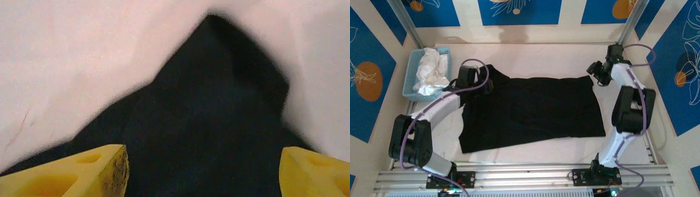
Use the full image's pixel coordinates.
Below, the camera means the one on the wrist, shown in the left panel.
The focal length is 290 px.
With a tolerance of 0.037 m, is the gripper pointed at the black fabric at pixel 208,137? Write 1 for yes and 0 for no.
0

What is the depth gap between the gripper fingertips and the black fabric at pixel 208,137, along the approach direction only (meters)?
0.070 m from the fingertips.

